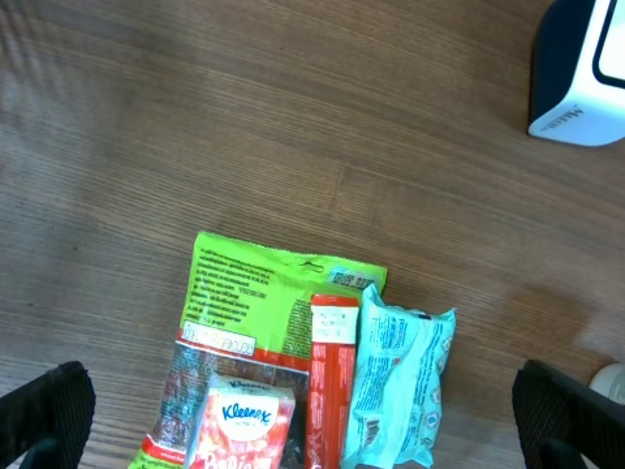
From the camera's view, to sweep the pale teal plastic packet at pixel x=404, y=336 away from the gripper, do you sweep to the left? no
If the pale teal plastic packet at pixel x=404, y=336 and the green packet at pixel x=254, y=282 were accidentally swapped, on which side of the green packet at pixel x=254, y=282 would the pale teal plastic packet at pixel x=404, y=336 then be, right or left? left
